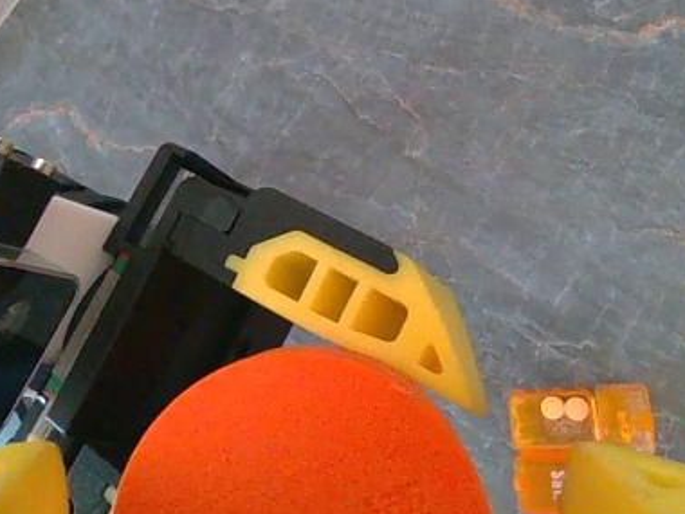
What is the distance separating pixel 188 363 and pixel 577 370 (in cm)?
23.4

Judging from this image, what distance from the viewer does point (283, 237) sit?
16.3 centimetres

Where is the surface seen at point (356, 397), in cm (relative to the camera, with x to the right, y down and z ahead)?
(0.2, 1.8, 9.2)

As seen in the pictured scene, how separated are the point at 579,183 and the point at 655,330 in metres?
0.082

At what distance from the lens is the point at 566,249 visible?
369 mm

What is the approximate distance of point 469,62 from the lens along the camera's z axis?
408 millimetres

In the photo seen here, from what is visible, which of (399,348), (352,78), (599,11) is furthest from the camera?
(352,78)

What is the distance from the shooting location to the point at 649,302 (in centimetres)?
34.9

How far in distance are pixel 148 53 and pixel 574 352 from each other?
374 millimetres

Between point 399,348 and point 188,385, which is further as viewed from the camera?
point 188,385

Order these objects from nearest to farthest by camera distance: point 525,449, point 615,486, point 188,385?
1. point 615,486
2. point 188,385
3. point 525,449

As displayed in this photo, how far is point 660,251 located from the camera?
35.0cm

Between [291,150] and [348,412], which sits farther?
[291,150]

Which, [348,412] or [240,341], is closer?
[348,412]

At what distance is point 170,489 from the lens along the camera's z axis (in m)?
0.090

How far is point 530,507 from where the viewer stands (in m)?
0.341

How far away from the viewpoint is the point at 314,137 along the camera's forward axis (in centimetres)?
44.8

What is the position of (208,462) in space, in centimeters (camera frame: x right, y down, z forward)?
(-1.7, 2.6, 9.0)

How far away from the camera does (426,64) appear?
0.420m

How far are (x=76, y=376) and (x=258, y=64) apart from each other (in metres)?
0.347

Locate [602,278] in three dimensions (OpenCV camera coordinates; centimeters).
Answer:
(13.0, 1.0, 36.0)

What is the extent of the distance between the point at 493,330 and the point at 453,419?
5.1 centimetres

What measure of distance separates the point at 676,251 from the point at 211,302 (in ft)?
0.828
